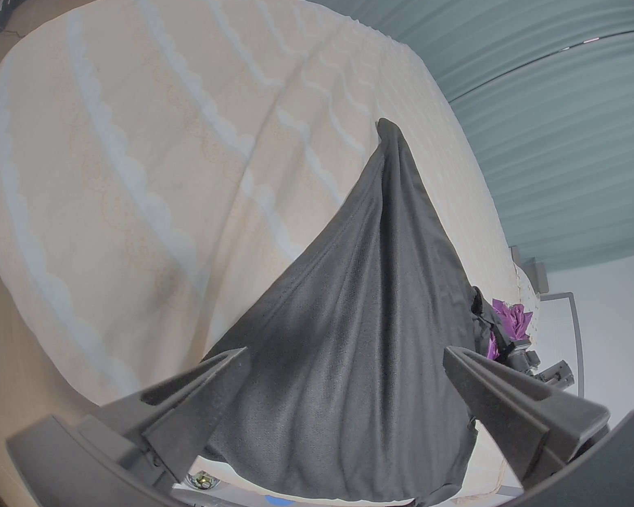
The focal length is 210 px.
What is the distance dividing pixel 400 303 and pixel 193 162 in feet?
0.748

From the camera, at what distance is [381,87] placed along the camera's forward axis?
336 millimetres

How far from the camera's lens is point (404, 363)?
208mm

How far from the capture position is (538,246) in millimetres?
1227

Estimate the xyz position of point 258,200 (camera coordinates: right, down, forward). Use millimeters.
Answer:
(-44, -39, 153)

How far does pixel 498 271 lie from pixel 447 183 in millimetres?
571

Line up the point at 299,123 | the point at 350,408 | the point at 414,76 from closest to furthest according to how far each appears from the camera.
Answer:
the point at 350,408 < the point at 299,123 < the point at 414,76

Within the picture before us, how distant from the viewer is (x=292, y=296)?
149mm

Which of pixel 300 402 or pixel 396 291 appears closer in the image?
pixel 300 402

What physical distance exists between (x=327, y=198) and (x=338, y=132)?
3.74 inches

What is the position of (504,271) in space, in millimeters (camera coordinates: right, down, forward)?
(939, 97, 815)

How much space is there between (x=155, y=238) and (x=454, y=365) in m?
0.168

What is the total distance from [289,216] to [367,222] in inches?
3.36

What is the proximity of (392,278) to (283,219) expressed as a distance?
0.131 metres

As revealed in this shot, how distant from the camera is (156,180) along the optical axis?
0.114 m

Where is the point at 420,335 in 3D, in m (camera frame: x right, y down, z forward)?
(0.127, 0.104, 0.237)

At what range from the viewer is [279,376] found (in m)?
0.128

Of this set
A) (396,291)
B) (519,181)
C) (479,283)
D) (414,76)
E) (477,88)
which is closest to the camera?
(396,291)

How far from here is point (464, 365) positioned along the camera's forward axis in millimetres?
66

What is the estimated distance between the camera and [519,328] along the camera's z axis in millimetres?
463

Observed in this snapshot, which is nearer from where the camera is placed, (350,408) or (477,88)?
(350,408)

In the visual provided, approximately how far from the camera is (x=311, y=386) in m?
0.141

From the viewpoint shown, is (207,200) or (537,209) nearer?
(207,200)
